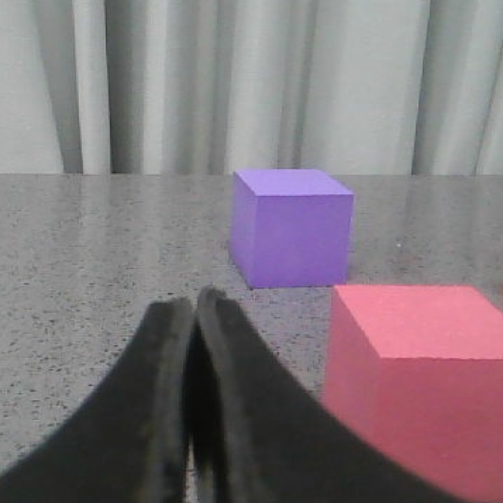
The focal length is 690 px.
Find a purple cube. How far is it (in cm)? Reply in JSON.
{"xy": [292, 217], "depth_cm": 41.2}
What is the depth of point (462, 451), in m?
0.242
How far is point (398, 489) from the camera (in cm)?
6.5
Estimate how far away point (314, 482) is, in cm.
6.5
